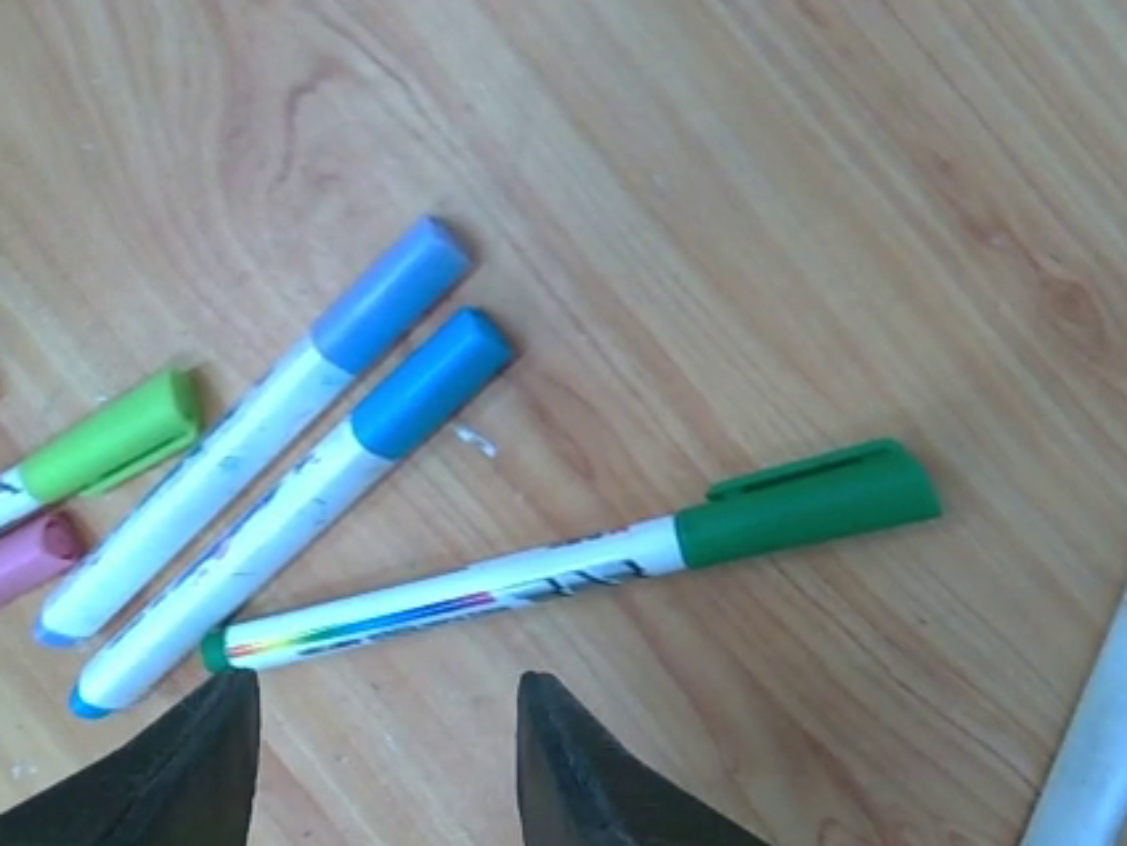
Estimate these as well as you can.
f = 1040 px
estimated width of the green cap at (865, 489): 0.014 meters
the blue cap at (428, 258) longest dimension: 0.031 meters
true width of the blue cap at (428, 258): 0.012 meters
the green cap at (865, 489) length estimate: 0.040 meters
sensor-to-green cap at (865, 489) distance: 0.168 meters
